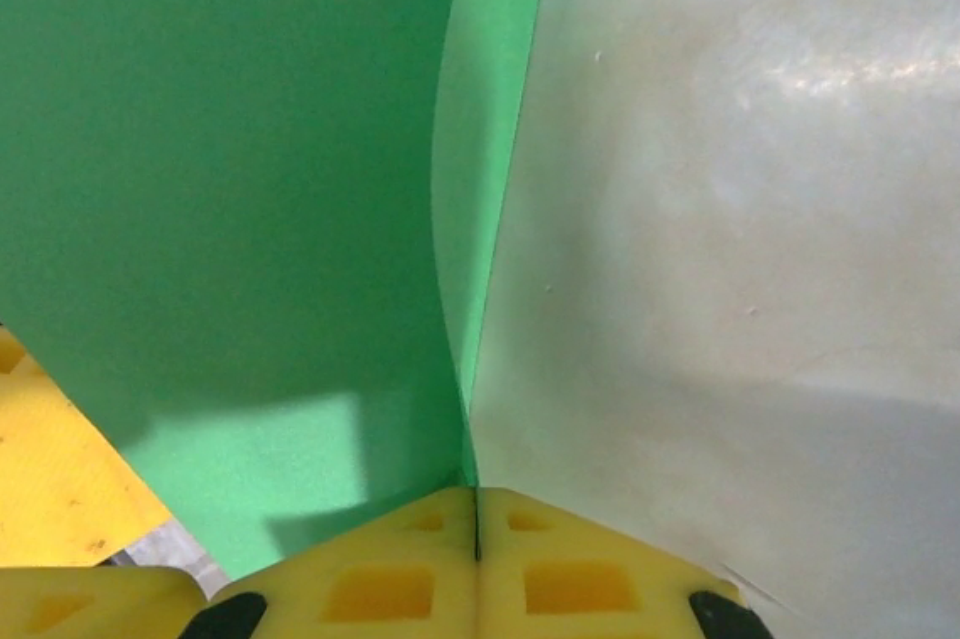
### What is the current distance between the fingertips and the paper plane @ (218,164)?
6.0 cm.

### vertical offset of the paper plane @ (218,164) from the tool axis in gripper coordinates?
Up: 4.7 cm.

